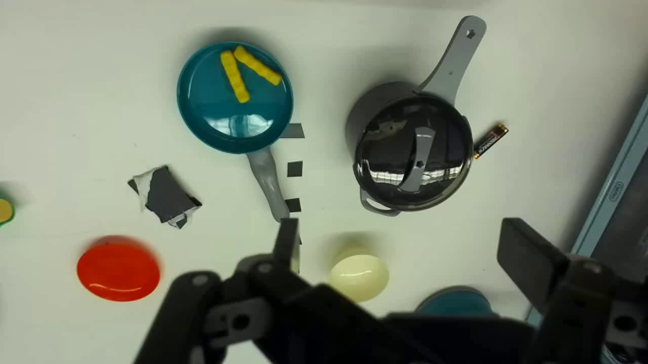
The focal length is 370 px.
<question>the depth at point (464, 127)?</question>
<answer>348 mm.</answer>
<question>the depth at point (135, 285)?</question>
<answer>487 mm.</answer>
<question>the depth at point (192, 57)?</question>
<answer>350 mm.</answer>
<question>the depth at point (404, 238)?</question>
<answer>509 mm.</answer>
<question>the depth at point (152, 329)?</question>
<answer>90 mm.</answer>
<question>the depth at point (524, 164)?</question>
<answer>473 mm.</answer>
